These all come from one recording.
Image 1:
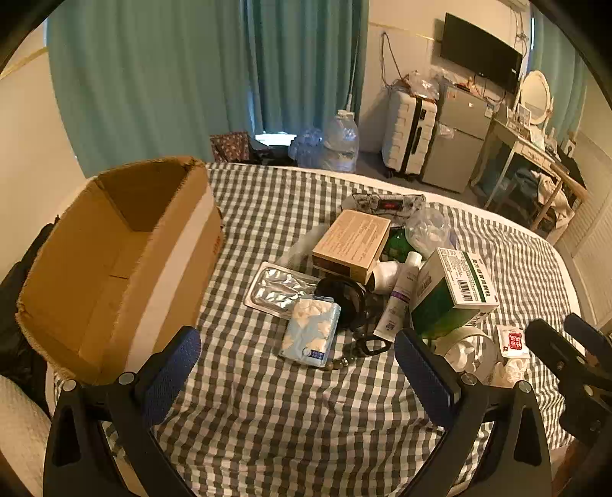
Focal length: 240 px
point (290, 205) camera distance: 15 inches
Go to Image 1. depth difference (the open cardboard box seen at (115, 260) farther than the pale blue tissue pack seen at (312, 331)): 3 inches
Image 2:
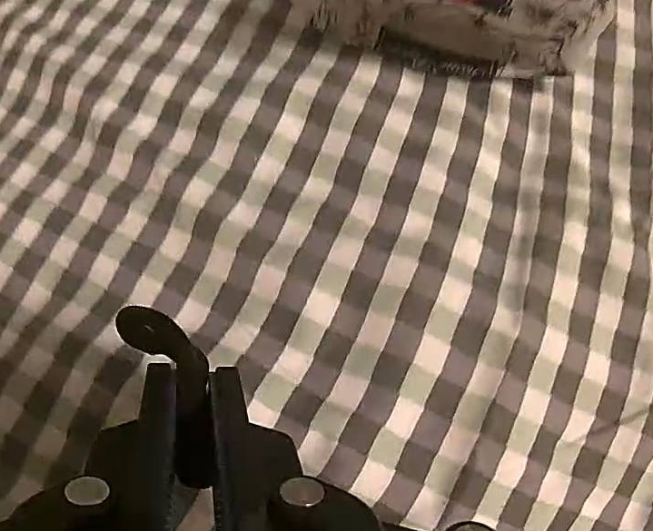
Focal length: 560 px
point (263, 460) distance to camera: 3 inches
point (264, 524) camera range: 3 inches
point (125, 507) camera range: 3 inches
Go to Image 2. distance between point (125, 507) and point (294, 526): 1 inch
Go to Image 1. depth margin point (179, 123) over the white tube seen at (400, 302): 20 inches
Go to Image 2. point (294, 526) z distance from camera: 3 inches
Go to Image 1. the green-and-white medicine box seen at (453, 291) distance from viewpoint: 7 inches
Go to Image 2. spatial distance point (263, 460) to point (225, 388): 1 inch
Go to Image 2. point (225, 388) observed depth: 4 inches
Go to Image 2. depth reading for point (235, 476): 3 inches
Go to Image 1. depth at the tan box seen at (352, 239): 11 inches
